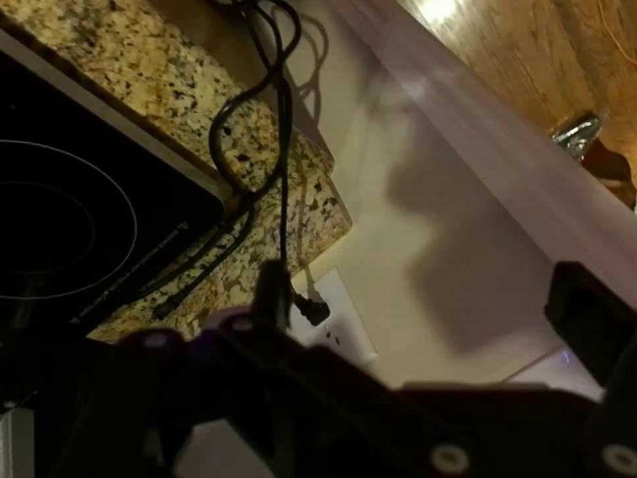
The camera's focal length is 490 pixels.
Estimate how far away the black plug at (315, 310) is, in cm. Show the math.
Actual span: about 3.9 cm
Edges: (301, 294), (324, 320)
Span in the image = sqrt((324 - 301)^2 + (320 - 294)^2) = 35 px
Distance = focal length * actual span / span in the image = 490 * 3.9 / 35 = 54.6 cm
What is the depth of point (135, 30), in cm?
45.0
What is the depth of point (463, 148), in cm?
50.3
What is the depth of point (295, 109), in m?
0.696
